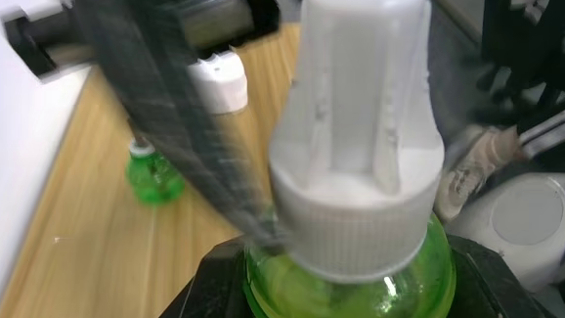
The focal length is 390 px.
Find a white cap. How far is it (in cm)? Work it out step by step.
Position in the image: (356, 156)
Opposite edges: (276, 131), (437, 131)
Size in pixels = 437 − 276 = 161 px
Real size ≈ 2.4 cm
Distance = focal length × real size ÷ size in pixels = 390 × 2.4 ÷ 161 = 5.8 cm
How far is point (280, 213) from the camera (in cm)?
6.1
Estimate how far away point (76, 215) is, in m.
0.33
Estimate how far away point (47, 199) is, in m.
0.35
